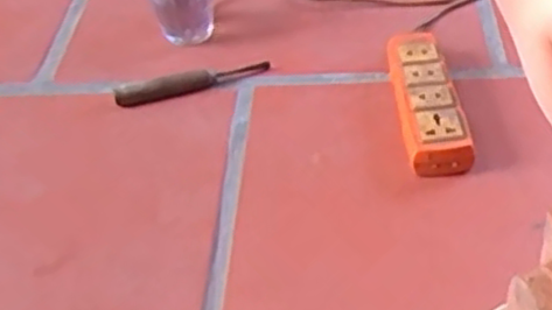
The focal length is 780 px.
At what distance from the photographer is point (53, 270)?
0.703m

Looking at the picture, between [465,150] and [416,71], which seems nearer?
[465,150]

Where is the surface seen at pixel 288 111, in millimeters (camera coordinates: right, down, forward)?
(14, -47, 830)

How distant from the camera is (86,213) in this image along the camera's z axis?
2.455 feet

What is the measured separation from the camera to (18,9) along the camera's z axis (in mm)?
1110

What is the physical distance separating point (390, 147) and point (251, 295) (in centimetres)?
20.6

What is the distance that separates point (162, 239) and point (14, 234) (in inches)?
4.97

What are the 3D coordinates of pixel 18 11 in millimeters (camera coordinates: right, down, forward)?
(-349, -199, 1109)

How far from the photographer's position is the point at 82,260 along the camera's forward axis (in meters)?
0.711

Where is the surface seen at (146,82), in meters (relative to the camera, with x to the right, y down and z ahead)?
(-0.140, -0.081, 0.875)

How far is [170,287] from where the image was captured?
68.8cm

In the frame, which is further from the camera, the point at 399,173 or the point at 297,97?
the point at 297,97

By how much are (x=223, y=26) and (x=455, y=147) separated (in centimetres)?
36.7

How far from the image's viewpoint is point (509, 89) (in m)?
0.808

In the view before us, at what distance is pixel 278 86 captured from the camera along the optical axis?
867mm

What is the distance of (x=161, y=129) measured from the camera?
33.01 inches

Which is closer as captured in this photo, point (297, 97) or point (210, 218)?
point (210, 218)

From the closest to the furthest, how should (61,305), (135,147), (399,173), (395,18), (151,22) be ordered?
1. (61,305)
2. (399,173)
3. (135,147)
4. (395,18)
5. (151,22)

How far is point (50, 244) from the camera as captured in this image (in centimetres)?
72.2

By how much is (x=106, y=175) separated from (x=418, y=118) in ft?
1.003

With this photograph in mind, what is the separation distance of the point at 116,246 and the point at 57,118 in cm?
20.1

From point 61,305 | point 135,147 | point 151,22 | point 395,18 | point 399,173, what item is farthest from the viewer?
point 151,22

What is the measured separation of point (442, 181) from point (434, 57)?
157 mm
